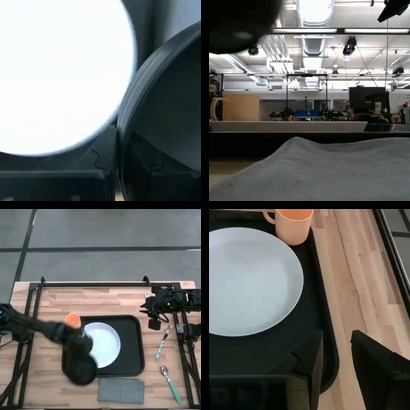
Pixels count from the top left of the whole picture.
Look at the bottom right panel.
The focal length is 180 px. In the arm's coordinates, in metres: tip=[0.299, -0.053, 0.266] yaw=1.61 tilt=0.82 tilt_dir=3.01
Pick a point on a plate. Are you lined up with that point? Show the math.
Plate: pixel (236, 282)
Where the gripper would land, going straight down: (304, 377)
Error right in the image ≈ -0.158 m
Error up in the image ≈ 0.189 m
Image right, in the arm's axes = (cos(yaw), sin(yaw)) = (cos(1.61), sin(1.61)) = (-0.039, 0.999)
Image up, in the arm's axes = (-sin(yaw), cos(yaw)) = (-0.999, -0.039)
Move = error right * image right + error up * image up = -0.158 * (-0.039, 0.999) + 0.189 * (-0.999, -0.039) = (-0.183, -0.165) m
Goal = tip + move = (0.299, -0.053) + (-0.183, -0.165) = (0.116, -0.218) m
Distance to move = sqrt((-0.183)^2 + (-0.165)^2) = 0.246 m
Lined up (within 0.02 m)? 0.246 >= 0.02, so no
